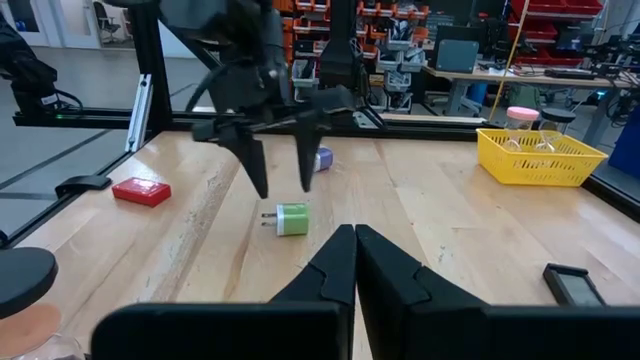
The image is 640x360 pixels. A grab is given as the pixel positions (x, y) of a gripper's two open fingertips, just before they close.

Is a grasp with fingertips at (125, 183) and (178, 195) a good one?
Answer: Yes

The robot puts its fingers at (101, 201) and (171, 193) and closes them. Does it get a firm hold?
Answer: No

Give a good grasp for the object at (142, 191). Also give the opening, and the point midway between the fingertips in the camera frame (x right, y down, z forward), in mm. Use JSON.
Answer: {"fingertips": [[110, 193], [165, 202]], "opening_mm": 80, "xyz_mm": [-234, 20, 409]}

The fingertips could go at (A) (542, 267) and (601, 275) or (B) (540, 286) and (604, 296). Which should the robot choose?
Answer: B

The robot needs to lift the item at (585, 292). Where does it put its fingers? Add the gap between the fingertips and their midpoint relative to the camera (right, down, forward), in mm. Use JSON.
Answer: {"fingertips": [[538, 285], [604, 295]], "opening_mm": 56, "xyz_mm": [231, 101, 297]}

